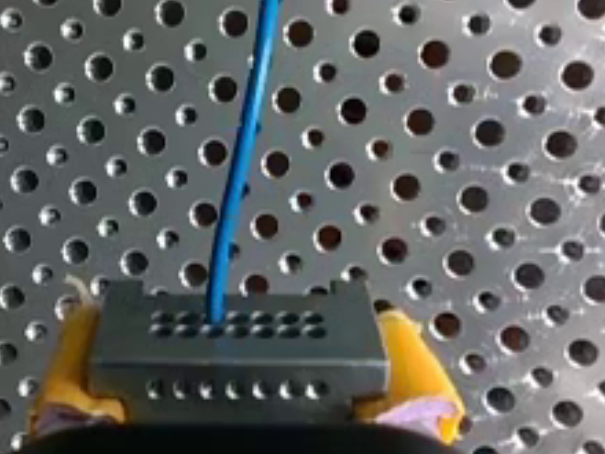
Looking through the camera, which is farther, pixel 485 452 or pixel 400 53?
pixel 485 452

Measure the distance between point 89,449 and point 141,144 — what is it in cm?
19.3

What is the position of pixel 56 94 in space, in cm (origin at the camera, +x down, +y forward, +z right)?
(-4.2, 25.8, -7.8)

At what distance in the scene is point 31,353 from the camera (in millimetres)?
273

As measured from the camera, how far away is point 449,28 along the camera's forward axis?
0.25m

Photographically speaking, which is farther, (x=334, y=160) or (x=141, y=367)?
(x=334, y=160)

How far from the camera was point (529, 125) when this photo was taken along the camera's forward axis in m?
0.25

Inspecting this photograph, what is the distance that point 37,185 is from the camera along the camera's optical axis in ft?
0.86

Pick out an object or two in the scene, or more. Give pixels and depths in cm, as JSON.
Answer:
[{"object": "dark grey connector", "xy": [240, 342], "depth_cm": 11.1}]

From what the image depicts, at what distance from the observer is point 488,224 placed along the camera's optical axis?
25.6cm

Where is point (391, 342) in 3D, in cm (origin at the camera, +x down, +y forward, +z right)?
(1.6, 11.9, 1.3)

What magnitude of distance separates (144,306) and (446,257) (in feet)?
0.51

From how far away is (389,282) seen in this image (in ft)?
0.86

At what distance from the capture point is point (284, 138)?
25.4cm

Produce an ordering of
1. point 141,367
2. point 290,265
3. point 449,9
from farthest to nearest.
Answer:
point 290,265 → point 449,9 → point 141,367

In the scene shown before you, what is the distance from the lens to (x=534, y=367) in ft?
0.86

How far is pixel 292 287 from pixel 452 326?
51 mm

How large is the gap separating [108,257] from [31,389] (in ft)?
0.19
